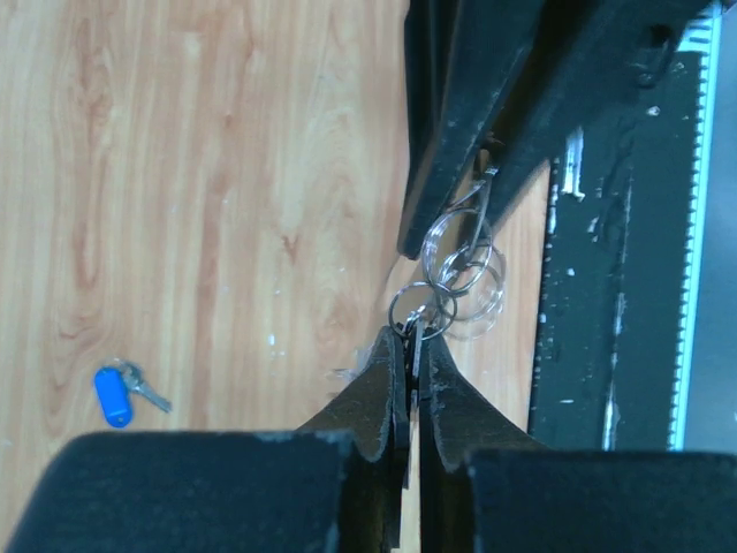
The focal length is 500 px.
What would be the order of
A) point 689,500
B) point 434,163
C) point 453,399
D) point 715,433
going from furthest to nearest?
point 715,433 > point 434,163 > point 453,399 > point 689,500

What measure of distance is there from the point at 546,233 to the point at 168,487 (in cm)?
40.0

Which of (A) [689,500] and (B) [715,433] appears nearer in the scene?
(A) [689,500]

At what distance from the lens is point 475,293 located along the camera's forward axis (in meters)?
0.40

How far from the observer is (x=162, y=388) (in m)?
0.41

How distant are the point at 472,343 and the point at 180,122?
291 mm

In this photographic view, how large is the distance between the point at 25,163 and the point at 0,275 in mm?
90

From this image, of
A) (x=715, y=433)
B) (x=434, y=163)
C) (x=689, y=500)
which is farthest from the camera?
(x=715, y=433)

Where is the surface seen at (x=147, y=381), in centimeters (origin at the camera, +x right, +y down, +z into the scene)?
(-17.3, 8.3, 40.9)

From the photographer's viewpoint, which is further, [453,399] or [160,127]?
[160,127]

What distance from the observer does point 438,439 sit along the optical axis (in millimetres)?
72

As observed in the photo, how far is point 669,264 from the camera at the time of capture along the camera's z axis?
15.22 inches

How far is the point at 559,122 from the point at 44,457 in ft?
1.50

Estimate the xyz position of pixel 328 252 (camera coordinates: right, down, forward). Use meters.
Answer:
(-0.031, -0.019, 0.403)

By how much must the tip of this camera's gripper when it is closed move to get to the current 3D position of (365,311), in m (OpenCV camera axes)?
(-0.015, 0.009, 0.253)

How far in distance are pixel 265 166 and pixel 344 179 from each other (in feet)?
0.21

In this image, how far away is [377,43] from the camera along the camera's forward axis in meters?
0.40

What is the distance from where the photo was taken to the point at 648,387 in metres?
0.39

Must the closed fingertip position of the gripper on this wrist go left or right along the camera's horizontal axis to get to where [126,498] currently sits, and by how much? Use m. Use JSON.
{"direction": "left", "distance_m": 0.029}

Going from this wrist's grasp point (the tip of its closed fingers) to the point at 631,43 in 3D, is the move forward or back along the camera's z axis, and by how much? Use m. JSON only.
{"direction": "back", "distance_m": 0.047}

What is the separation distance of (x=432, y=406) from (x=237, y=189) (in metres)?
0.35

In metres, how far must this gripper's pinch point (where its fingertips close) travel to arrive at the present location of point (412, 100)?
0.07

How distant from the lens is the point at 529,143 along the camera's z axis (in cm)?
12.0

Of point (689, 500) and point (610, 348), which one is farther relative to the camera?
point (610, 348)

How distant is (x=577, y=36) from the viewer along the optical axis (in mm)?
101

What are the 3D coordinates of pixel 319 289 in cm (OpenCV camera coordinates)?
(-3.8, 1.1, 40.3)

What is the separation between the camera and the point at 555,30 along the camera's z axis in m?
0.10
